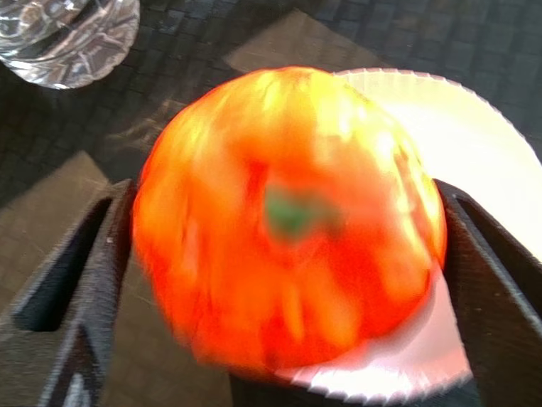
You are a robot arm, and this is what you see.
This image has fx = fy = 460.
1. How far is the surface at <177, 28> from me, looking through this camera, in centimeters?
20.2 cm
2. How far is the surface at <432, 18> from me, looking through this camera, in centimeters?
18.0 cm
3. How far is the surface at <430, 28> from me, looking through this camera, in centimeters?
17.8 cm
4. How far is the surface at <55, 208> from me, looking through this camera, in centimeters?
18.4 cm
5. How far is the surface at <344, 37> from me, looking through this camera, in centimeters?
18.5 cm
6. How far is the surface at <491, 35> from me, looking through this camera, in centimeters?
17.3 cm
